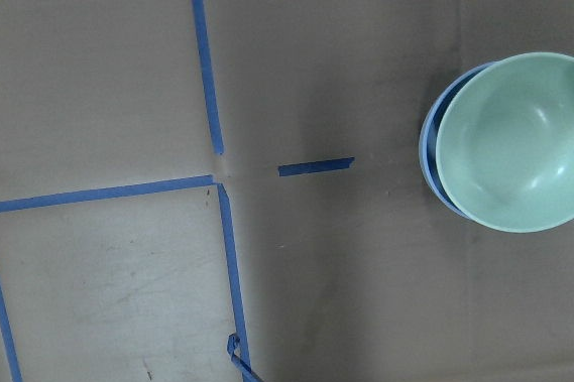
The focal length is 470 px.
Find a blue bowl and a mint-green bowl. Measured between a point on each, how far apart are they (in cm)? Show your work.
Blue bowl: at (434, 118), depth ≈ 39.6 cm
Mint-green bowl: at (505, 135), depth ≈ 43.3 cm
Offset across the image ≈ 8.1 cm
Depth offset = 43.3 − 39.6 = 3.7 cm
Distance = √(offset across the image² + depth offset²) = √(8.1² + 3.7²) = 8.9 cm
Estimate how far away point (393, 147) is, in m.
0.45
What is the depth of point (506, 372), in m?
0.50
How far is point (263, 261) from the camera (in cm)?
47.0
